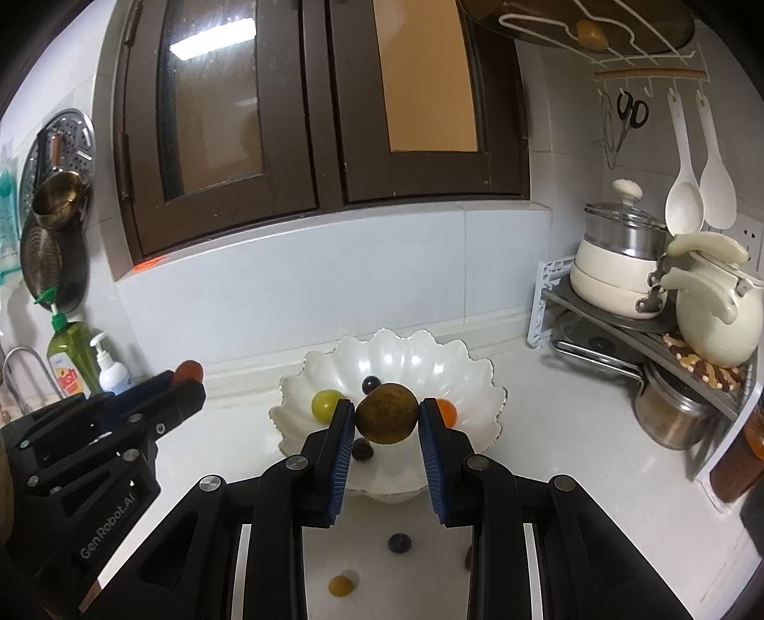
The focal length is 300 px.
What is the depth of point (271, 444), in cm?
36.4
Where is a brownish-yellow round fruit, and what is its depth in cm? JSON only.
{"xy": [386, 416], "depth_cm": 11.4}
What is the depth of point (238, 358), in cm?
44.6
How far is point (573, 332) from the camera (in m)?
0.48
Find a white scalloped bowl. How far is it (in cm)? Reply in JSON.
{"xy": [436, 371], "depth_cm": 42.8}
